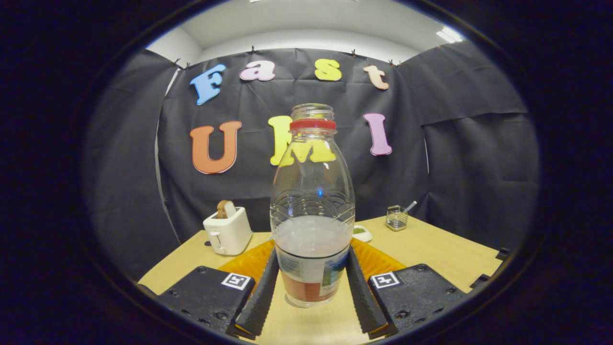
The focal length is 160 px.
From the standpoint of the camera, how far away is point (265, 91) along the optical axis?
0.771m

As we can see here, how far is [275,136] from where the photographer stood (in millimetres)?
768

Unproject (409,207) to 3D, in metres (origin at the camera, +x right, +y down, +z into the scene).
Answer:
(0.432, 0.143, 0.577)

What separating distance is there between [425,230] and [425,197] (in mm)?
577

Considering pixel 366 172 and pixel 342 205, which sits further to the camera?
pixel 366 172

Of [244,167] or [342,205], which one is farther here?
[244,167]

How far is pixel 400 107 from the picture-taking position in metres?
0.921

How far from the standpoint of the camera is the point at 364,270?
3.36 inches

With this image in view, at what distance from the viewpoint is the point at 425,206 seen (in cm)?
95.1

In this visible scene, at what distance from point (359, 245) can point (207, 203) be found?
814 millimetres

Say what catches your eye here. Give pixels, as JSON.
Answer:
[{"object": "bright light panel", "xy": [449, 33]}, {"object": "white wall", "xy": [306, 40]}, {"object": "light wooden desk", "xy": [445, 254]}]

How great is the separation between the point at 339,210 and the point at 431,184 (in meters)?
1.204

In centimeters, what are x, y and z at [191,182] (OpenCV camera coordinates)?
(-63.7, 2.2, 66.8)

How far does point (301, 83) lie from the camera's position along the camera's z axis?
81.8 centimetres

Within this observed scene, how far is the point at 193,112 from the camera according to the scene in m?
0.673

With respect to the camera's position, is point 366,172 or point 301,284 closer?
point 301,284

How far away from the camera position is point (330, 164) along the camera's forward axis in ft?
0.329

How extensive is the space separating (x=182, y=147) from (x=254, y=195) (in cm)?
54.0
